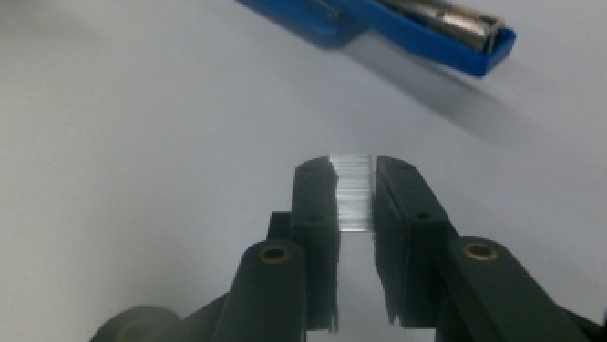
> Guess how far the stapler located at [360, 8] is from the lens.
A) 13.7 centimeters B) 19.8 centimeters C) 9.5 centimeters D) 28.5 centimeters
B)
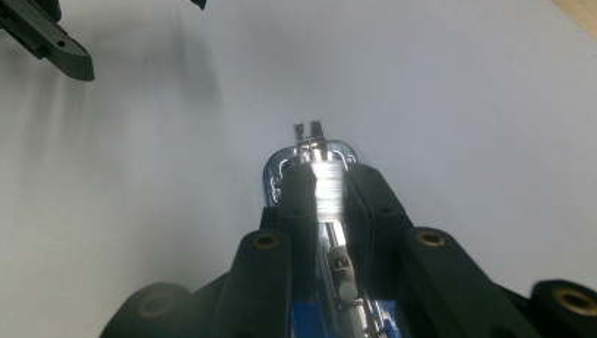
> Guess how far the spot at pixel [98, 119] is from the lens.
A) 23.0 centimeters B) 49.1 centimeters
A)
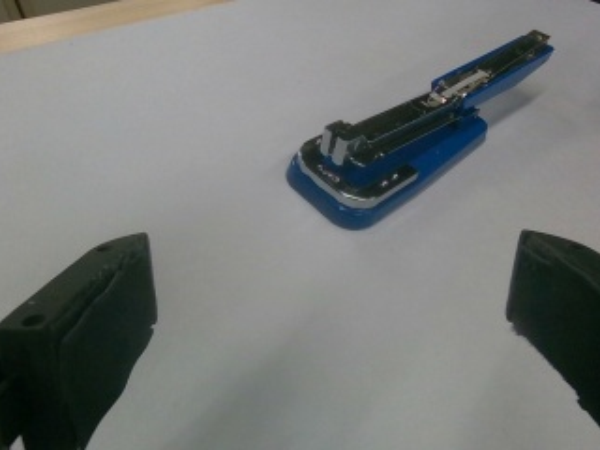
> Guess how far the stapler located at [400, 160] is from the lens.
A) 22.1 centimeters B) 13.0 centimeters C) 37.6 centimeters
A)
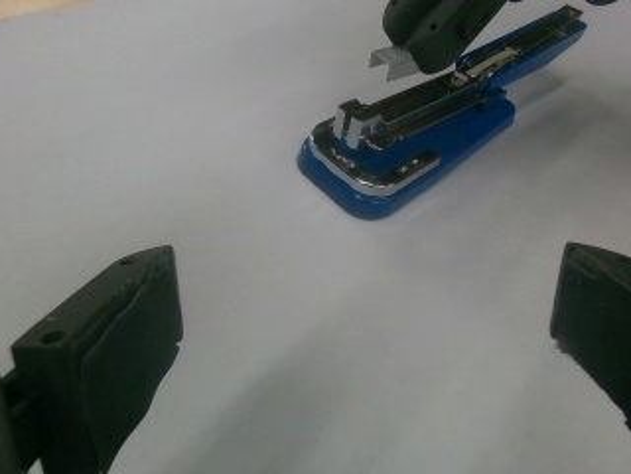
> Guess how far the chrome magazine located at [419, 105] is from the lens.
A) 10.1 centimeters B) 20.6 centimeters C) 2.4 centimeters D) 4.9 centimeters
B)
